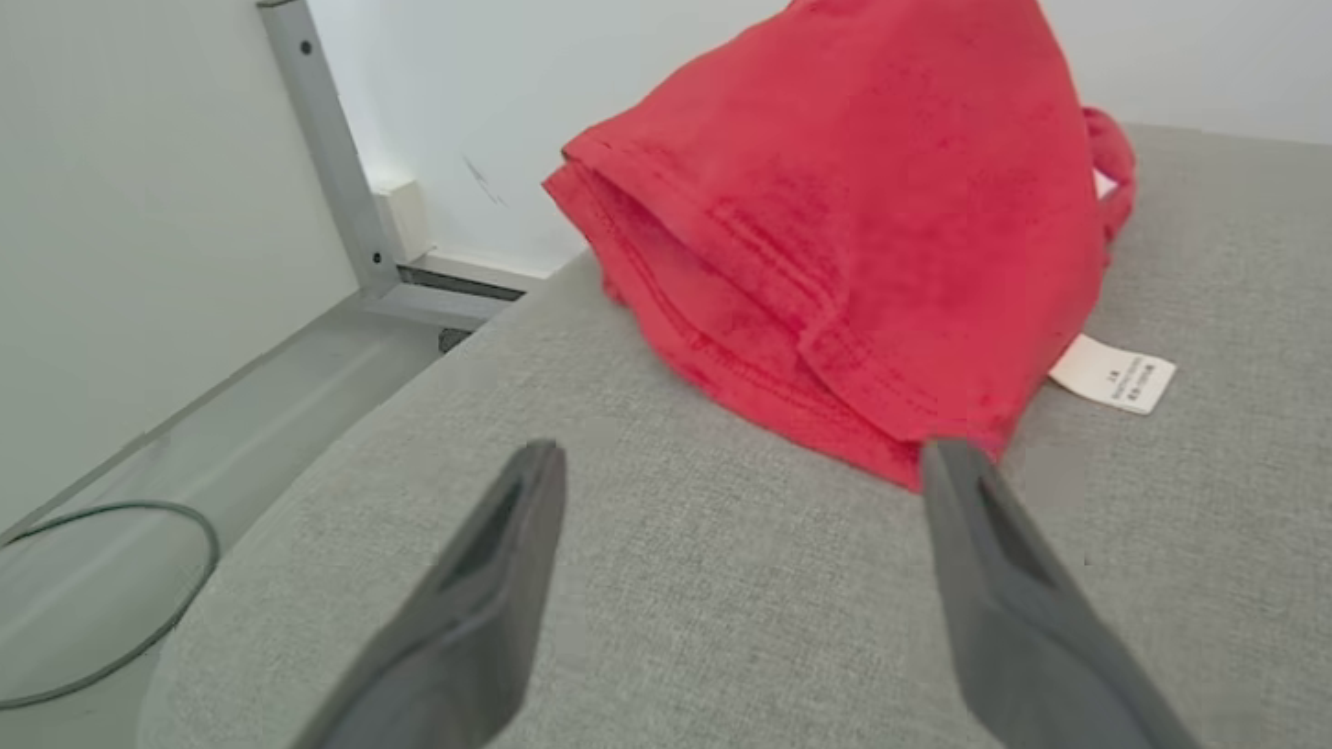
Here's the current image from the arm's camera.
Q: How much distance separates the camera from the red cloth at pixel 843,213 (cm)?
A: Depth: 28.4 cm.
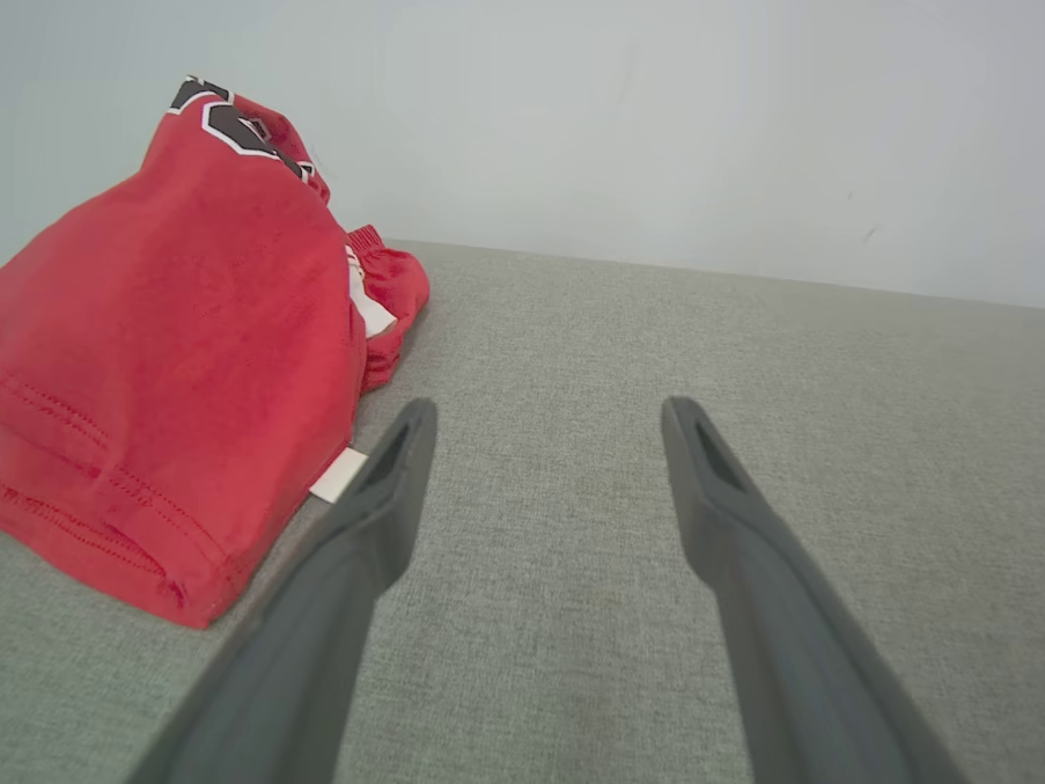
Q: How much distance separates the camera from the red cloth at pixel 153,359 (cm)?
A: Depth: 21.4 cm.
